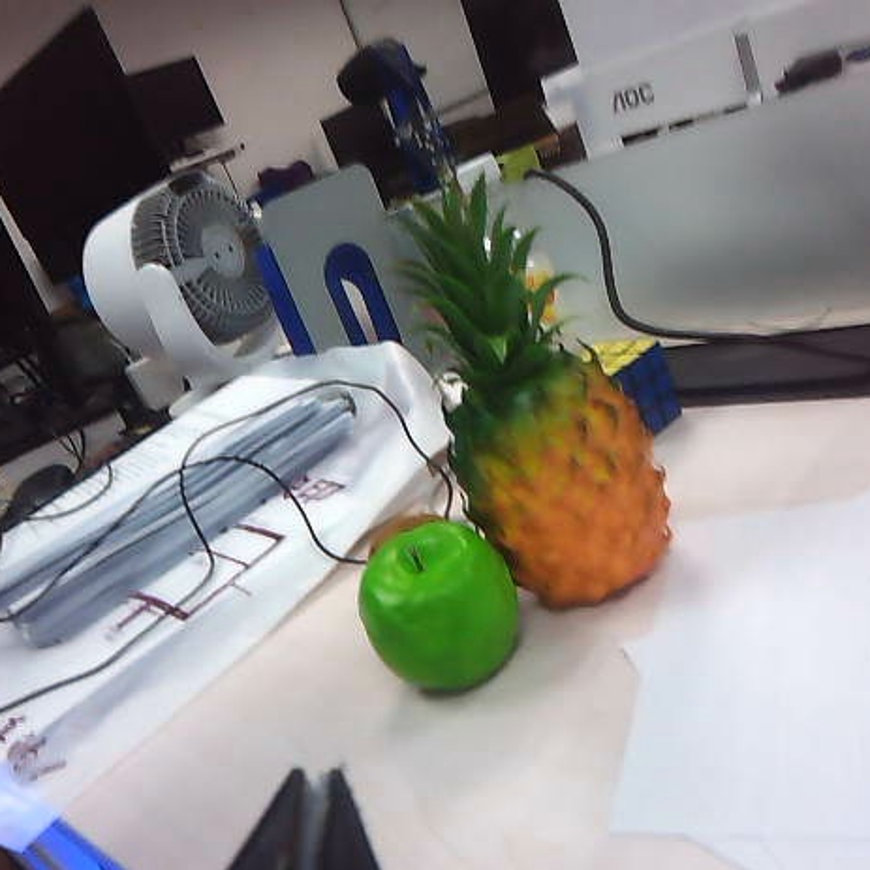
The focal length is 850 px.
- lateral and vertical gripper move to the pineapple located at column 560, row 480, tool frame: right: 83 millimeters and down: 144 millimeters
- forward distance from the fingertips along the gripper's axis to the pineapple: 279 millimeters
